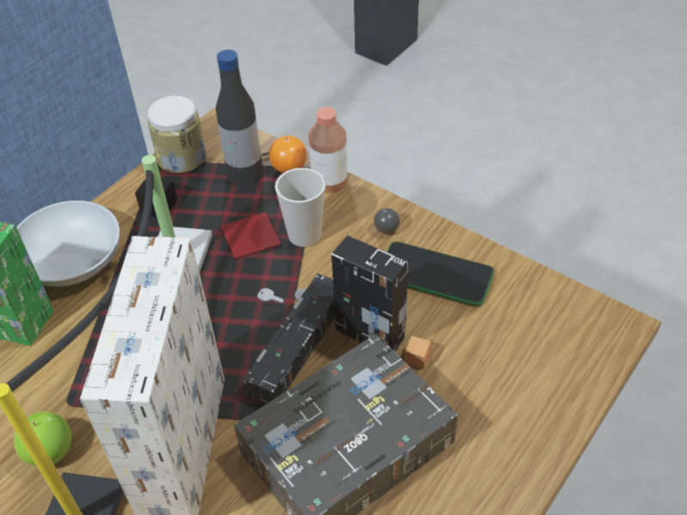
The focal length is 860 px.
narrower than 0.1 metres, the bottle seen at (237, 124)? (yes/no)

yes

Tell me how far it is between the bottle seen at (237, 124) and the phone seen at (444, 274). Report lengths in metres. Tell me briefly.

Close to 0.39 metres.

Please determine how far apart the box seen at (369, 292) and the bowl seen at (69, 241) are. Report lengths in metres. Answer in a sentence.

I'd say 0.52 metres.

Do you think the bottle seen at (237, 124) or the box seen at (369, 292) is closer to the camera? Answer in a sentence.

The nearer one is the box.

